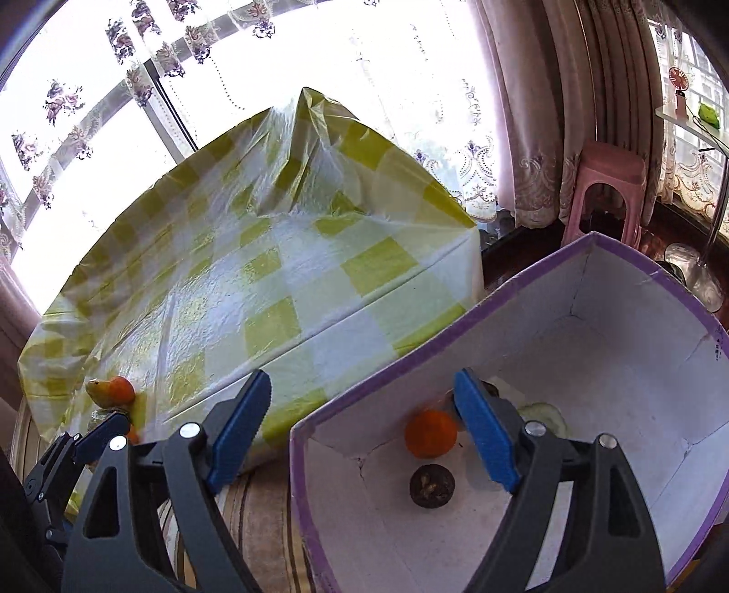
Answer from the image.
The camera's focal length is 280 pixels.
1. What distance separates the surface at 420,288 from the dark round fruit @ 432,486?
The Euclidean distance from the surface at 420,288 to the dark round fruit @ 432,486 measures 0.16 metres.
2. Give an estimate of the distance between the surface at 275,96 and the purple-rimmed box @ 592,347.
A straight line from the surface at 275,96 to the purple-rimmed box @ 592,347 would be 0.80 metres long.
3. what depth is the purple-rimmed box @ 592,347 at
From the lens, the purple-rimmed box @ 592,347 is about 0.22 metres away.
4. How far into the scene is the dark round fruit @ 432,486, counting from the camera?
The dark round fruit @ 432,486 sits 0.19 metres from the camera.
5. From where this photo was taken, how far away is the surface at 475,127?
The camera is separated from the surface at 475,127 by 0.79 metres.
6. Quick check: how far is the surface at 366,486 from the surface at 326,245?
The Euclidean distance from the surface at 366,486 to the surface at 326,245 measures 0.25 metres.
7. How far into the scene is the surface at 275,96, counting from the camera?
From the viewpoint of this photo, the surface at 275,96 is 0.55 metres away.
